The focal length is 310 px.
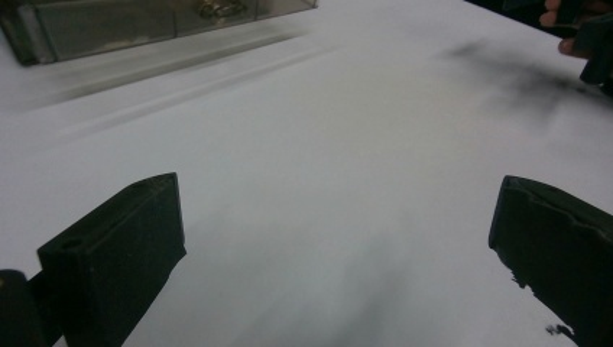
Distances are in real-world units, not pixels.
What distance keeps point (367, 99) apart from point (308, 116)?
6.5cm

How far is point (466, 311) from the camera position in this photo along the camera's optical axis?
15.5 cm

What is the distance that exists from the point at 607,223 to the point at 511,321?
0.396ft

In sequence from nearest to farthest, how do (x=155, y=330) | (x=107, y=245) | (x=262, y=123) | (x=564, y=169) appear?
(x=107, y=245)
(x=155, y=330)
(x=262, y=123)
(x=564, y=169)

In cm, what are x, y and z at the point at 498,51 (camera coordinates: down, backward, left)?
(-16.2, -41.1, -25.2)

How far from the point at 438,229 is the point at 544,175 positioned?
0.406 ft

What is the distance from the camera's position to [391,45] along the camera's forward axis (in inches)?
14.22

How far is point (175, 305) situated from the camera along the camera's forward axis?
0.436 feet

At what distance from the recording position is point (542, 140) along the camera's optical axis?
278mm

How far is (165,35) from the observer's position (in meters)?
0.21

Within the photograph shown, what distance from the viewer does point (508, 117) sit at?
0.967 ft

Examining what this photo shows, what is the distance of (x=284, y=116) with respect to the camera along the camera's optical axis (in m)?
0.23

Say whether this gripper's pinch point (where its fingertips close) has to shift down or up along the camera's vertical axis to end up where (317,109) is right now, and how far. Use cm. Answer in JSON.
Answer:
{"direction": "up", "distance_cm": 5.9}

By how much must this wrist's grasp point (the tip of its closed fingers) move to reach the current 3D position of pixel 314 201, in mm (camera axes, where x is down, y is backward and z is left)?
(9, -71, 5)

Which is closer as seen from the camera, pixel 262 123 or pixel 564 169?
pixel 262 123

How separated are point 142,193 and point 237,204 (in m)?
0.10

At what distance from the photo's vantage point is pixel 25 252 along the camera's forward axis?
137mm

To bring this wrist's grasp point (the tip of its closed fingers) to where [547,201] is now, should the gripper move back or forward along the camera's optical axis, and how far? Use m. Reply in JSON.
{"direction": "back", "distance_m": 0.044}

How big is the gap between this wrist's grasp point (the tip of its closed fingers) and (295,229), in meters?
0.06

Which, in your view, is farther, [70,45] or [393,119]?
[393,119]

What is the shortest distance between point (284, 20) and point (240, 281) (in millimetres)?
305

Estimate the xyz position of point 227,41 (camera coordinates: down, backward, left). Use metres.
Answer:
(-0.127, -0.299, 0.075)

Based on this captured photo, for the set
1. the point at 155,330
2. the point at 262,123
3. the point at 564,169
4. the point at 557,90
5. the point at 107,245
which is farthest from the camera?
the point at 557,90

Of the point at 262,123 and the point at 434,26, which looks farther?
the point at 434,26

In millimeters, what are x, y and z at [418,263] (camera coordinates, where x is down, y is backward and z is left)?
(48, -168, -60)

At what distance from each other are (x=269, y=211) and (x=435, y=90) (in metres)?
0.22

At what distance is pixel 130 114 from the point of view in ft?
0.68
